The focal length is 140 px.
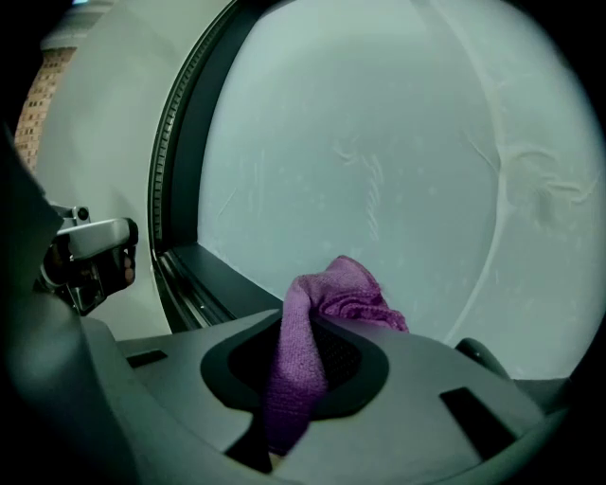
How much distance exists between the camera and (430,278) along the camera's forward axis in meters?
0.083

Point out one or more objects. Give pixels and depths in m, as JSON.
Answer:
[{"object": "rail", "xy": [222, 282], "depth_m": 0.161}]

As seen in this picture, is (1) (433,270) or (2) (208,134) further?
(2) (208,134)

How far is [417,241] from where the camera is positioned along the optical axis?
86 mm

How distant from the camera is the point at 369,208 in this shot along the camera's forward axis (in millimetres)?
100

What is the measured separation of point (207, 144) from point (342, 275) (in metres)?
0.315

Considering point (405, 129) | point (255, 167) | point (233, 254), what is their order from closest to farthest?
point (405, 129), point (255, 167), point (233, 254)

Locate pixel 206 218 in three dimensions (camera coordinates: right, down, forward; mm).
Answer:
(-172, -39, 227)

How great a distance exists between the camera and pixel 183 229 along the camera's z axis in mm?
228

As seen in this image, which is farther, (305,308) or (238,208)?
(238,208)

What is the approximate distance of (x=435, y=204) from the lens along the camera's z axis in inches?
3.00

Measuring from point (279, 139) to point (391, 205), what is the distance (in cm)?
12.6

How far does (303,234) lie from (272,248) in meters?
0.043

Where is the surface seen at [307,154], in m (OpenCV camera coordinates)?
(0.004, -0.078, 0.119)

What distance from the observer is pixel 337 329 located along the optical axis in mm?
75

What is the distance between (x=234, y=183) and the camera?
0.578 ft

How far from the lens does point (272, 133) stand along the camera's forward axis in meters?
0.136

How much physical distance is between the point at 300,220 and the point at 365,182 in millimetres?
65
